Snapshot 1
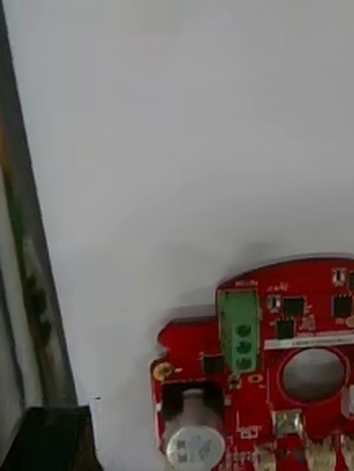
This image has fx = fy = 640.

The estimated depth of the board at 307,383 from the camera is 19.2 cm.
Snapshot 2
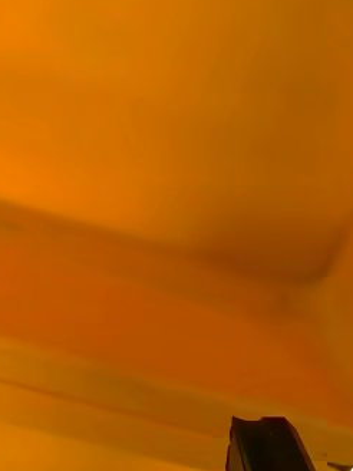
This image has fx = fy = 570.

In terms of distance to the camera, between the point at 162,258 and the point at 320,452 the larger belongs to the point at 162,258.
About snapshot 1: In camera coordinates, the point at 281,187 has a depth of 16.0 cm.
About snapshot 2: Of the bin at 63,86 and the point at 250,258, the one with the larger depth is the point at 250,258.
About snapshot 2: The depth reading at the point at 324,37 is 18.5 cm.
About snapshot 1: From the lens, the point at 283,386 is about 19.1 cm away.
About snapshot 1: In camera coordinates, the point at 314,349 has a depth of 18.6 cm.
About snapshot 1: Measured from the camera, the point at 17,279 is 16.9 cm away.
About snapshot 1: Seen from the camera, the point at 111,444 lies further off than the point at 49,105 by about 6.4 cm.
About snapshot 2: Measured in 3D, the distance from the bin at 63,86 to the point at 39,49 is 1.5 cm.
